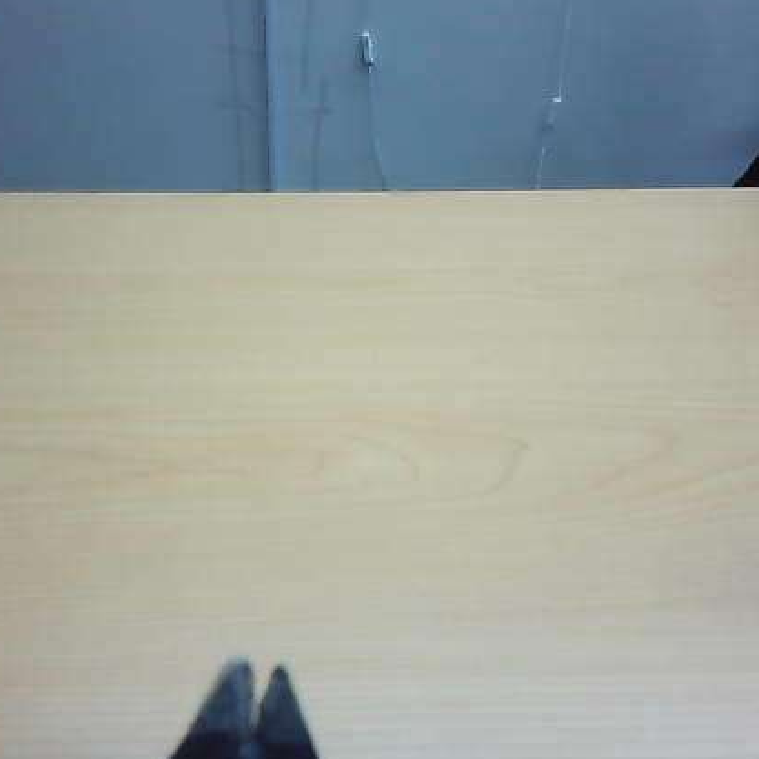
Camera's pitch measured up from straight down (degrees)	59
